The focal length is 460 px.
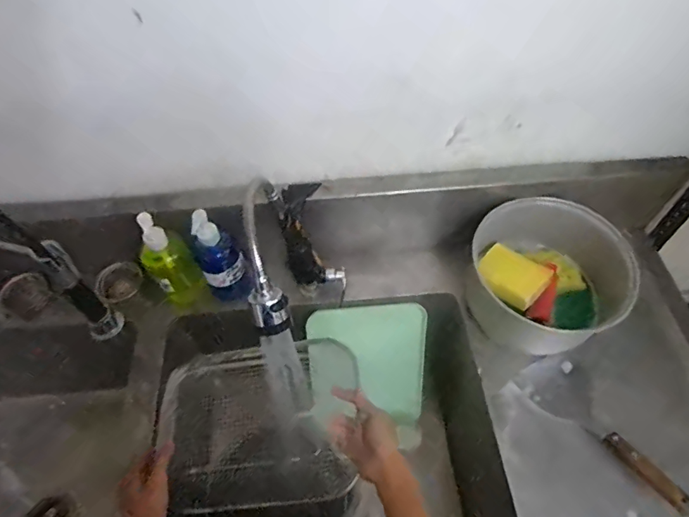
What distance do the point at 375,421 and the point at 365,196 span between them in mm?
341

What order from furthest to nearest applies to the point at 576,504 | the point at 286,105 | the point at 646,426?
the point at 286,105 → the point at 646,426 → the point at 576,504

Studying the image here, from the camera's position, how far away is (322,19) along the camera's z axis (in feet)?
2.40

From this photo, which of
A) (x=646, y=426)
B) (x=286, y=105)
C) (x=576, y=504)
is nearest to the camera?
(x=576, y=504)

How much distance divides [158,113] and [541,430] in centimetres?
76.4

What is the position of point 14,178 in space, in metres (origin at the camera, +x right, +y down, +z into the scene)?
(-0.481, -0.117, 0.673)

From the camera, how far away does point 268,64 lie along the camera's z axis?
78.5cm

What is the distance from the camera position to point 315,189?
73.8 centimetres

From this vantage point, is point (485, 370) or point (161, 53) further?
point (485, 370)

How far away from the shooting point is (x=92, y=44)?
1.889ft

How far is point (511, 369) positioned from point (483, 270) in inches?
6.53

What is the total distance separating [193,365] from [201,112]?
0.42 m

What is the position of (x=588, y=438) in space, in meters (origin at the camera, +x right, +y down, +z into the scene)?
(0.345, 0.253, 0.652)

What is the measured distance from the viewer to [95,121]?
690 millimetres

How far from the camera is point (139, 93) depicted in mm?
698

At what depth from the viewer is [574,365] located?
30.24 inches

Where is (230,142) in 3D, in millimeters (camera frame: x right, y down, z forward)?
(-213, -216, 860)

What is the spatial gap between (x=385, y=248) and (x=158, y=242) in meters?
0.39

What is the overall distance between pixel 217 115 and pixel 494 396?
2.177 feet

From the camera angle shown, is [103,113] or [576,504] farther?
[103,113]

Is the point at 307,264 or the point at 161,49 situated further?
the point at 307,264

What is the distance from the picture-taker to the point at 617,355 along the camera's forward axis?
0.74m

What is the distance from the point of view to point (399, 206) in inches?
30.29
